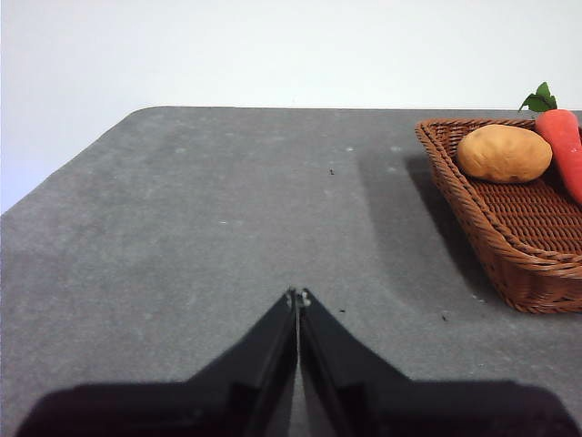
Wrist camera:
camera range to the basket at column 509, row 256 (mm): 263
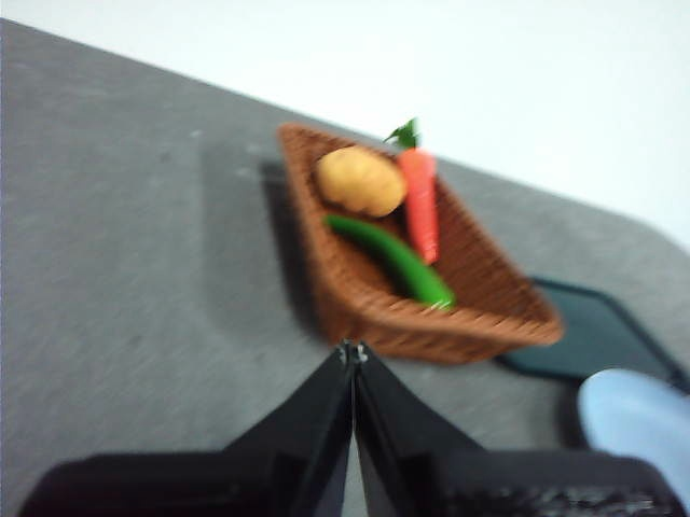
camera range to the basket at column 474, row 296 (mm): 425
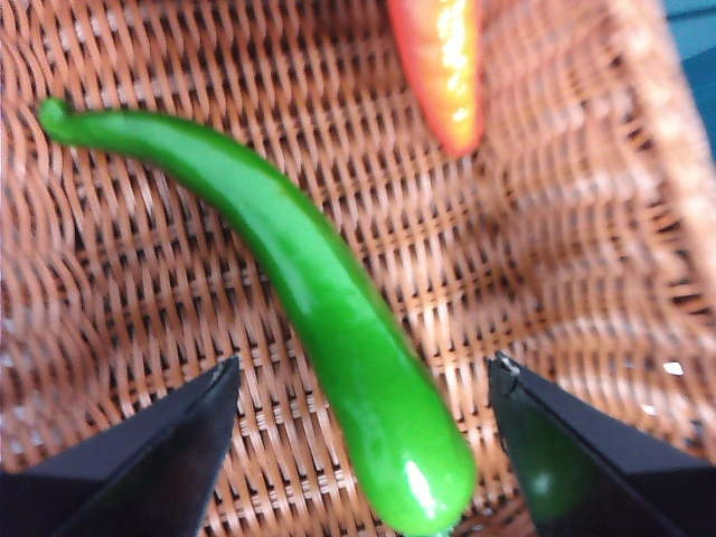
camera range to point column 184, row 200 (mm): 170
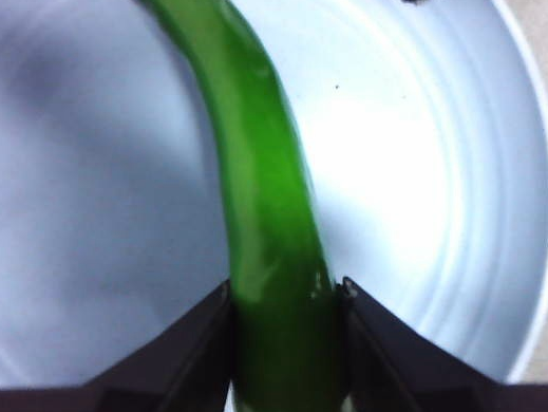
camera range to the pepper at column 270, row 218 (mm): 120
